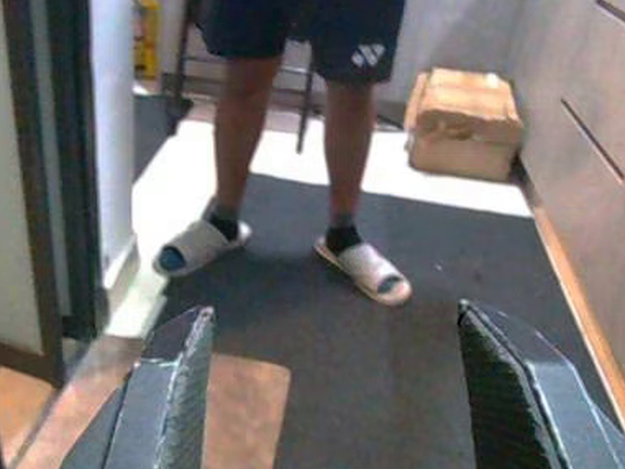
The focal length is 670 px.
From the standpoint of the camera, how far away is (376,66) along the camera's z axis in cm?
121.3

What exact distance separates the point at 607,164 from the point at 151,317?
954 millimetres

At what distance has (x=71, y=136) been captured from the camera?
970mm

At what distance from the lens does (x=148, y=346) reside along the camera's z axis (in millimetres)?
93

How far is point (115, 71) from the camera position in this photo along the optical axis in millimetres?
1072

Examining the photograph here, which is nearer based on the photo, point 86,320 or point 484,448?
point 484,448

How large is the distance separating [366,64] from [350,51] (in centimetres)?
3.9

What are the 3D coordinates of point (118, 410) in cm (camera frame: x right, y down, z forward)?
(-2.3, 2.1, 7.8)

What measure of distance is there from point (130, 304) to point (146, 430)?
1.217 meters

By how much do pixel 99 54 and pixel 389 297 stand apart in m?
0.721

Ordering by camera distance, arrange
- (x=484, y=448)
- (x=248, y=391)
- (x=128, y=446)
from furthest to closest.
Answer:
(x=248, y=391) > (x=484, y=448) > (x=128, y=446)

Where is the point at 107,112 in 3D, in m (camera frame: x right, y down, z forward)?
(-0.336, -0.199, 1.065)

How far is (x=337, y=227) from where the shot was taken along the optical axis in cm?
142.1

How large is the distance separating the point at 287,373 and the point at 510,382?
1090 mm

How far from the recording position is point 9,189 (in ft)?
3.005

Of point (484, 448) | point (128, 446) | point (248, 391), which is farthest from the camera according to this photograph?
point (248, 391)

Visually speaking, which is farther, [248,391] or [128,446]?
[248,391]

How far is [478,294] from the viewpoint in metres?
1.441

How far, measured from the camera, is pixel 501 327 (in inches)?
3.78

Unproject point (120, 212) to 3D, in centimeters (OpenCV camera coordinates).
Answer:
(-35.3, -4.0, 119.6)

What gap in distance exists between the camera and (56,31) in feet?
2.940

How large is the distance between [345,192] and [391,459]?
22.14 inches
